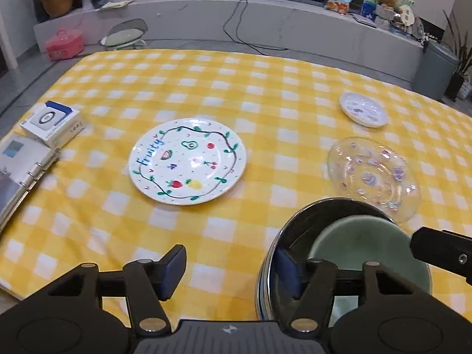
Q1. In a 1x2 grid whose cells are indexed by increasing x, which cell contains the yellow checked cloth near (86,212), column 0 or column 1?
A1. column 0

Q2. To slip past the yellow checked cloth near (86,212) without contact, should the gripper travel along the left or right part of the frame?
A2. right

